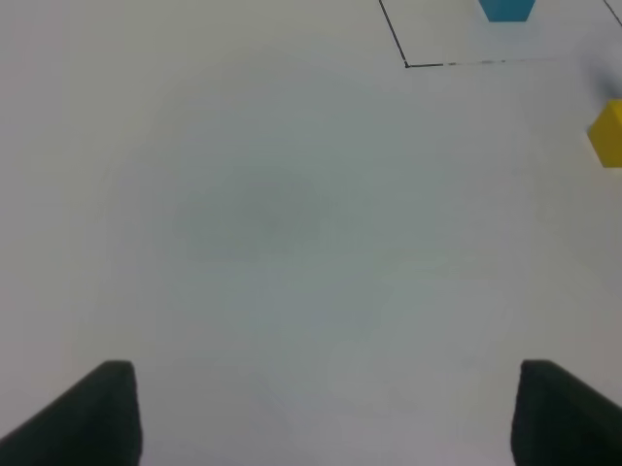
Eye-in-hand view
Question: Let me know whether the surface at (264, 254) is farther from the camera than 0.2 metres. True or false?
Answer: true

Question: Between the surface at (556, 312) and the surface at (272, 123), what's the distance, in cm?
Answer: 25.4 centimetres

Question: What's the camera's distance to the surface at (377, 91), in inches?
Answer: 19.9 inches

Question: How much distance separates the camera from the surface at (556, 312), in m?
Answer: 0.398 metres

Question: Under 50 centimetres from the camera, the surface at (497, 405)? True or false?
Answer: true

